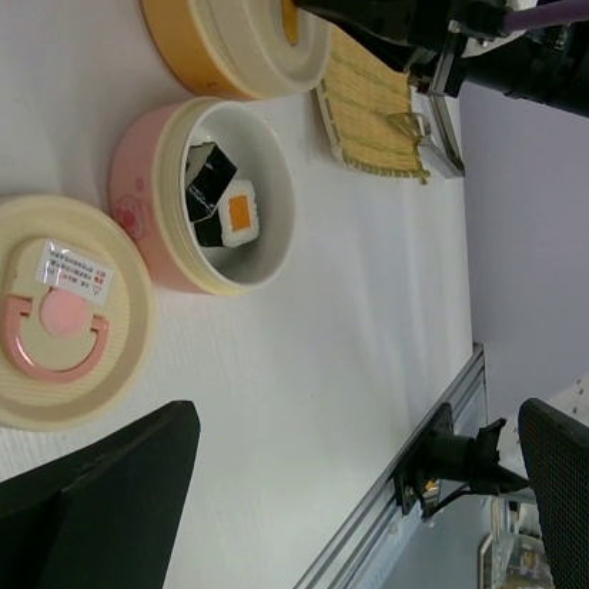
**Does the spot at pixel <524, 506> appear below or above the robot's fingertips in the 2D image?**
Below

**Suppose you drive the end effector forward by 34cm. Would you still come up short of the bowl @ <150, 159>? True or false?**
False

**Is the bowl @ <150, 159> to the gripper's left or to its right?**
Left

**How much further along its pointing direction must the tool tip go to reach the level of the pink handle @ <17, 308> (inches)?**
3.6in

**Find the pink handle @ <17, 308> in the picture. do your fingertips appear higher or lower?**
Lower

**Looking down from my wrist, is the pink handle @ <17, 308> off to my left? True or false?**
True

